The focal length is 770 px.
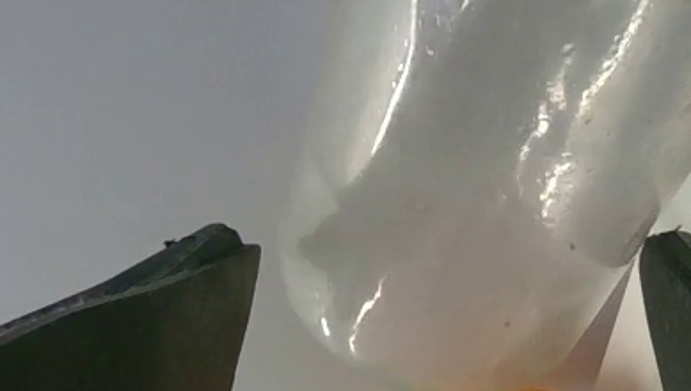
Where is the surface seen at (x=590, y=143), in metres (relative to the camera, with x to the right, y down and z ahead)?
(0.038, -0.008, 0.114)

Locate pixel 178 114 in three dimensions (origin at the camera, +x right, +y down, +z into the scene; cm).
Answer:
(-3.6, -1.8, 17.9)

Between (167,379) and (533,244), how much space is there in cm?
6.0

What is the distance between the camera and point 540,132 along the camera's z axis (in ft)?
0.38

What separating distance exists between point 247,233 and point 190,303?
87 millimetres

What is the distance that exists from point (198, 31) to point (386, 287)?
68 millimetres

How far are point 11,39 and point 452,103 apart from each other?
9.8 cm

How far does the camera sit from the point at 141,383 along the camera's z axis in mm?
103

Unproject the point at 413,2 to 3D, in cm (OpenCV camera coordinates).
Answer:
(1.0, -2.9, 11.5)

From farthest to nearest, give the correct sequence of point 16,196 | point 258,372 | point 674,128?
point 258,372 > point 16,196 > point 674,128

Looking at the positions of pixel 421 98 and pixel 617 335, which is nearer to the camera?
pixel 421 98

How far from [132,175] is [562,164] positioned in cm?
11.2

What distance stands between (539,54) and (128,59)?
94 millimetres

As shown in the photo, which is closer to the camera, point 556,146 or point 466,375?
point 556,146

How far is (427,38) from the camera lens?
115 millimetres

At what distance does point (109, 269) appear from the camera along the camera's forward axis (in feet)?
0.70

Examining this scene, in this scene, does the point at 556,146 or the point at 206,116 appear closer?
the point at 556,146

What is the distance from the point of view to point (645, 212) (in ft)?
0.41

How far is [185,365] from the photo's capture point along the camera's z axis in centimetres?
11.9

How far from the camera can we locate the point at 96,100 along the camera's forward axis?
176 mm

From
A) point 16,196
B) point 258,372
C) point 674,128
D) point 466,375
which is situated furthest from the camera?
point 258,372

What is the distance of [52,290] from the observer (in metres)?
0.22

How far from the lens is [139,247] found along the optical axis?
8.24 inches
